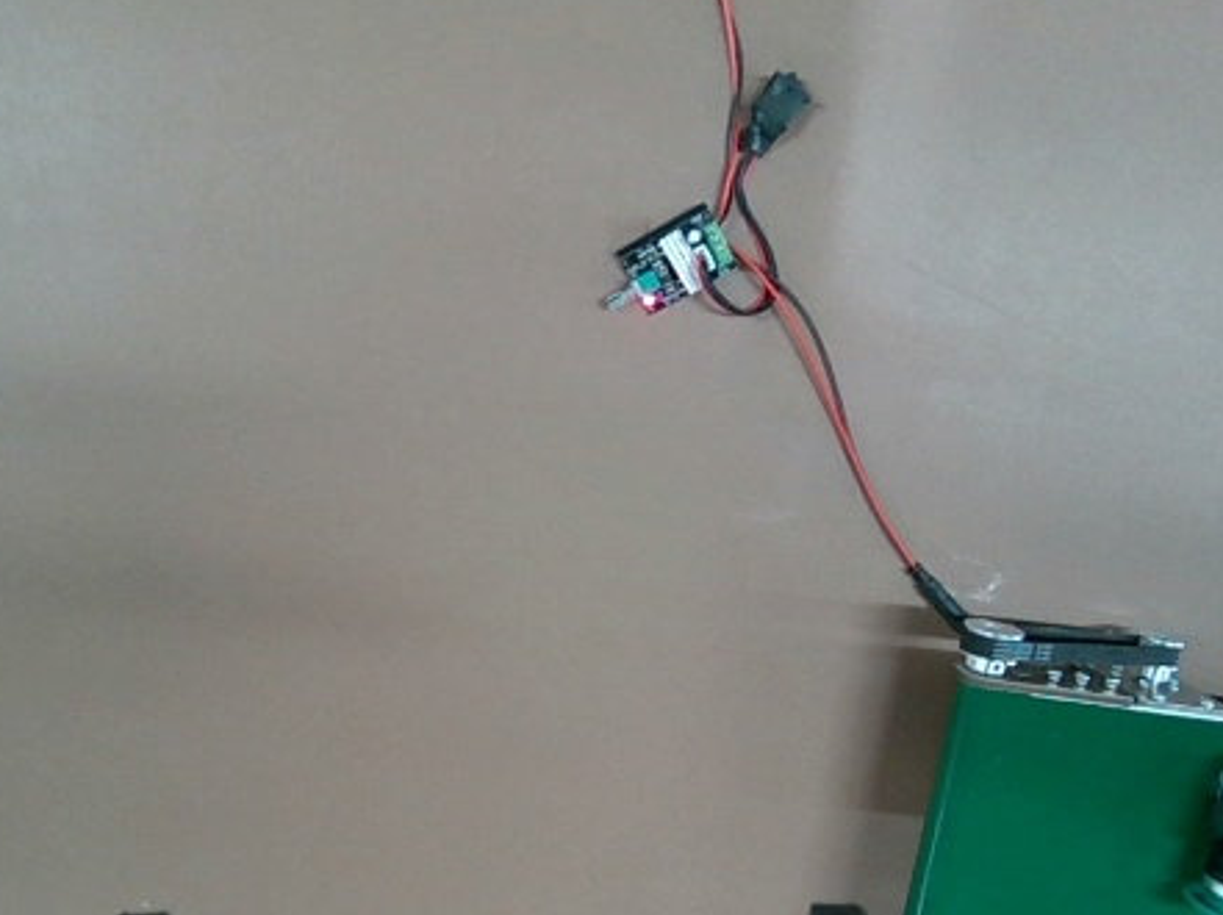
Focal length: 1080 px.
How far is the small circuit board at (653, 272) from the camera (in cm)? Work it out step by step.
True size ≈ 6.1 cm
Endpoints: (611, 296), (723, 234)
Size in pixels = √((723 - 611)² + (296 - 234)²) = 128 px
Depth = focal length × true size / size in pixels = 1080 × 6.1 / 128 = 51.5 cm
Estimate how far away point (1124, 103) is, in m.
0.52
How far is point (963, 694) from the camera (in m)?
0.51
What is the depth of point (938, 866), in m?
0.53
